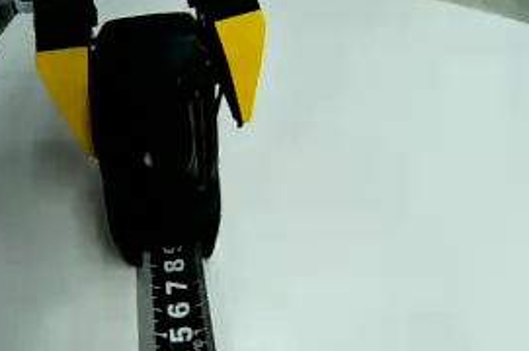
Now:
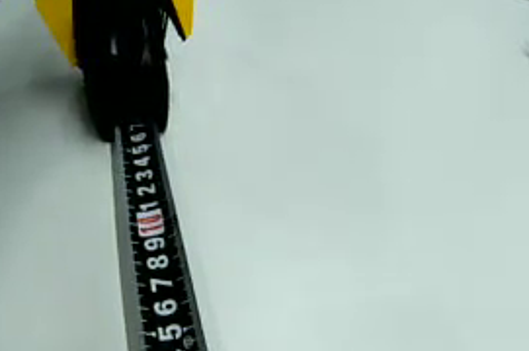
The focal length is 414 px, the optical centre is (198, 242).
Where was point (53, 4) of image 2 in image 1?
[61, 67]
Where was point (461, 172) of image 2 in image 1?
out of view
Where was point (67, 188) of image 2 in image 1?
[81, 331]
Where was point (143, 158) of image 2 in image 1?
[182, 303]
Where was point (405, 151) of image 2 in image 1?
[494, 284]
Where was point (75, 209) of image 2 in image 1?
out of view
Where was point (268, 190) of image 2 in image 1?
out of view
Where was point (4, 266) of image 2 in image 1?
out of view
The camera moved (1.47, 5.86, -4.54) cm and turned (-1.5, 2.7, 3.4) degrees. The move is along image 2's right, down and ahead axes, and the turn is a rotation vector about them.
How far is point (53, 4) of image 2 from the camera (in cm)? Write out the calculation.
Same point in image 1: (61, 67)
Lens distortion: too large to triangulate
Estimated depth ~ 19.5 cm
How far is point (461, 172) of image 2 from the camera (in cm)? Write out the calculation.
Same point in image 1: out of view, so can't triangulate
Estimated depth ~ 19.9 cm
